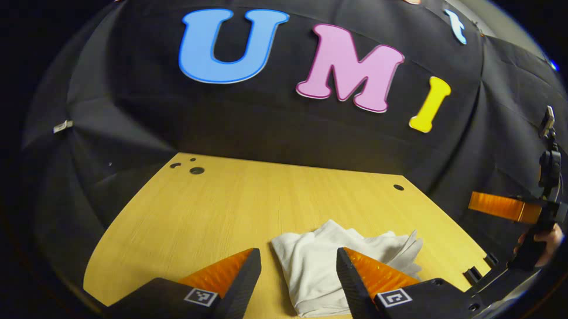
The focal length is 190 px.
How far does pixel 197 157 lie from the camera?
0.641 meters

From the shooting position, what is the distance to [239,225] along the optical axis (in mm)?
370

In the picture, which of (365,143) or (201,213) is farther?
(365,143)

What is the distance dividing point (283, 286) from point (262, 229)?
0.150m

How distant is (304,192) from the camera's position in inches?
20.75

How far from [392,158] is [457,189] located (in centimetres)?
45.7

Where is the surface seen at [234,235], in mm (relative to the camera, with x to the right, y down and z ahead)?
(-103, 172, 340)

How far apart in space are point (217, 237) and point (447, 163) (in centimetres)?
103.7

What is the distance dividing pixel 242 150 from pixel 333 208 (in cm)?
37.2

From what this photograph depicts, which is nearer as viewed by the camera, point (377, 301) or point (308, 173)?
point (377, 301)

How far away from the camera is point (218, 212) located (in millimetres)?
394

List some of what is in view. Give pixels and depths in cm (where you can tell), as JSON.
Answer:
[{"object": "pale yellow wood-grain table", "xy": [229, 204], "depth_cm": 42.7}, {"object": "white fabric trousers", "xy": [329, 268]}]

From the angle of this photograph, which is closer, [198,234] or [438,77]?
[198,234]

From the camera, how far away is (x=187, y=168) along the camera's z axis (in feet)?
1.815

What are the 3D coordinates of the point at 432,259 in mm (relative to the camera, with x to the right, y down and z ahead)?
(379, 291, 301)

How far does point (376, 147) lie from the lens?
64.3 cm

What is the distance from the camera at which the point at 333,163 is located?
2.242ft

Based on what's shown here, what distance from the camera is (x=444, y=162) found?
2.225ft
